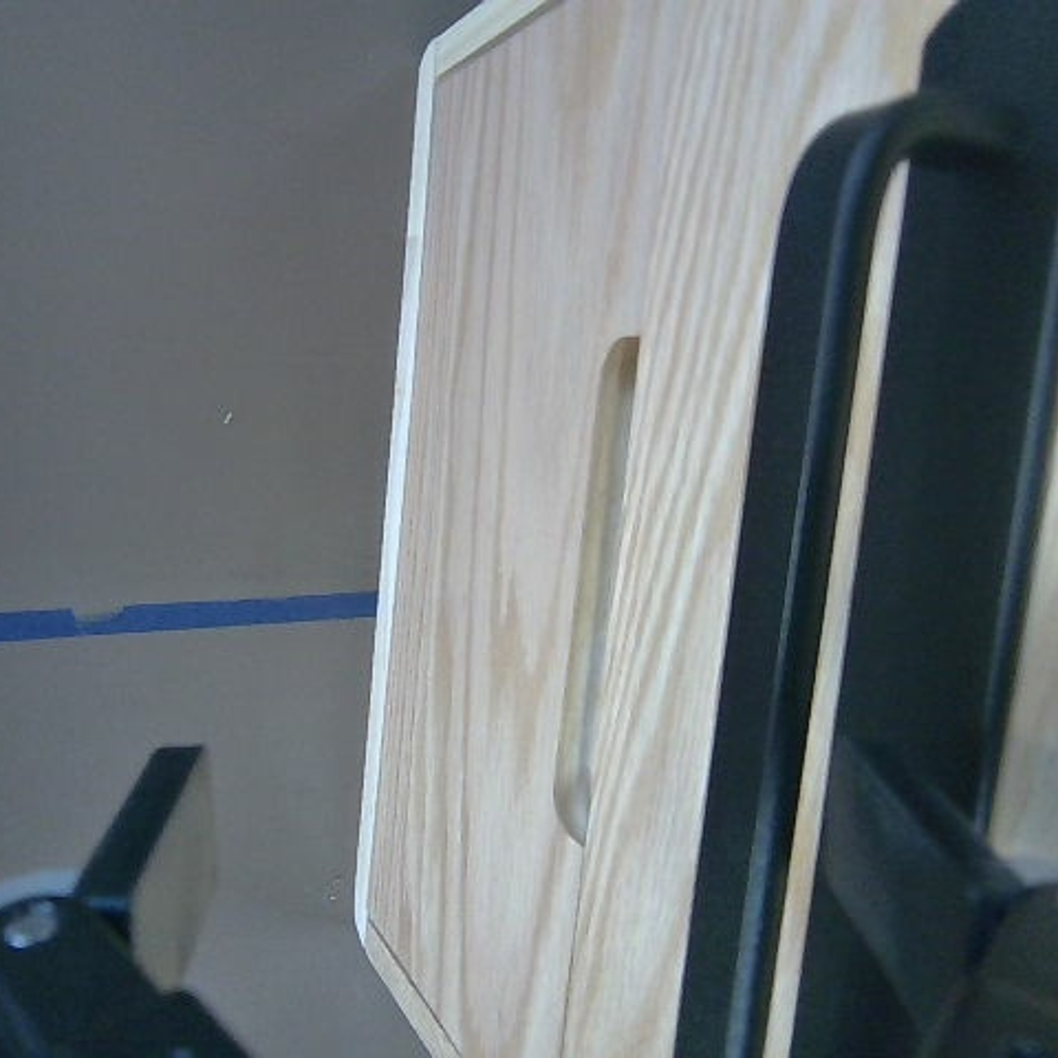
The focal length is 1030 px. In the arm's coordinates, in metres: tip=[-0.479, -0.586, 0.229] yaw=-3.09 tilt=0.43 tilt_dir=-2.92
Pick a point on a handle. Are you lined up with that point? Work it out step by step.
Handle: at (847, 166)
Where the gripper would land: (224, 557)
Gap right in the image ≈ 0.033 m
Gap up in the image ≈ 0.087 m
Image right, in the arm's axes = (cos(yaw), sin(yaw)) = (cos(-3.09), sin(-3.09)) = (-0.999, -0.052)
Image up, in the arm's axes = (-sin(yaw), cos(yaw)) = (0.052, -0.999)
Move = gap right * image right + gap up * image up = 0.033 * (-0.999, -0.052) + 0.087 * (0.052, -0.999) = (-0.028, -0.089) m
New position = tip + move = (-0.479, -0.586) + (-0.028, -0.089) = (-0.507, -0.675) m
Length of the move = sqrt((-0.028)^2 + (-0.089)^2) = 0.093 m
Lined up (within 0.02 m)? 0.093 >= 0.02, so no
